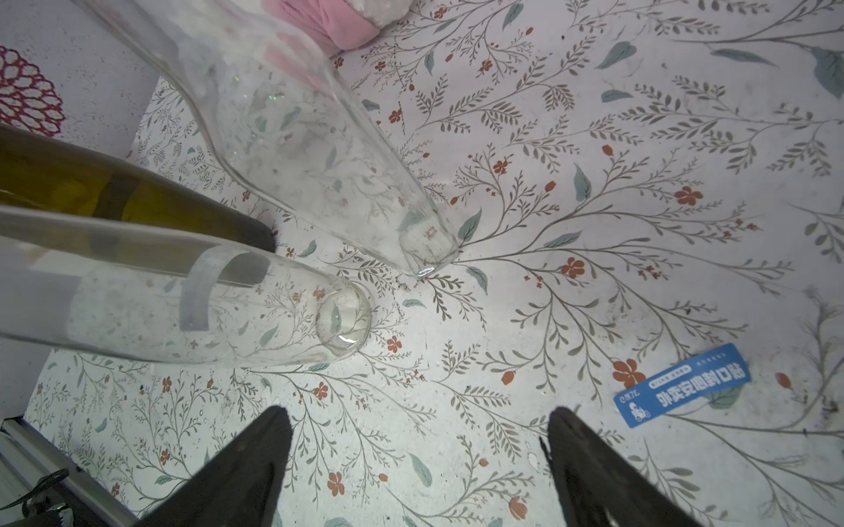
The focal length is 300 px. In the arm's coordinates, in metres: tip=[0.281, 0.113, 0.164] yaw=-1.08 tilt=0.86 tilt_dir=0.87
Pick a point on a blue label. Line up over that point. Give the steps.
Blue label: at (713, 372)
Going straight down, the gripper lands at: (498, 389)
Offset right in the image ≈ 0.135 m
Offset up in the image ≈ 0.014 m
Image right, in the arm's axes = (cos(yaw), sin(yaw)) = (cos(-1.08), sin(-1.08)) = (0.471, -0.882)
Image up, in the arm's axes = (-sin(yaw), cos(yaw)) = (0.882, 0.471)
Move = offset right * image right + offset up * image up = 0.135 * (0.471, -0.882) + 0.014 * (0.882, 0.471) = (0.076, -0.112) m
Goal = tip + move = (0.281, 0.113) + (0.076, -0.112) = (0.357, 0.001) m
Distance to move = sqrt(0.076^2 + (-0.112)^2) = 0.135 m
Already lined up (within 0.02 m)? 0.135 >= 0.02, so no
